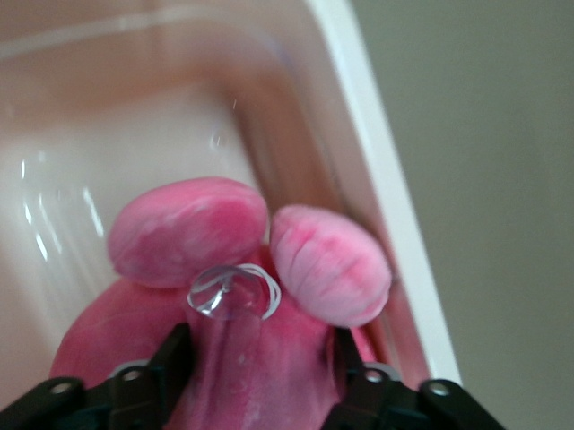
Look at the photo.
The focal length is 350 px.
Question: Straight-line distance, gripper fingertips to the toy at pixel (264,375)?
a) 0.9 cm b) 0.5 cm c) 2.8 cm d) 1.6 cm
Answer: c) 2.8 cm

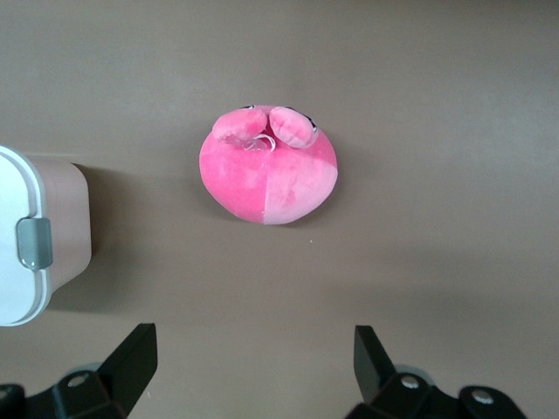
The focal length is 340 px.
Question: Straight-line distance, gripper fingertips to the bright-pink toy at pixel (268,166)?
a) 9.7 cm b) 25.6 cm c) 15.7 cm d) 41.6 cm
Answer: b) 25.6 cm

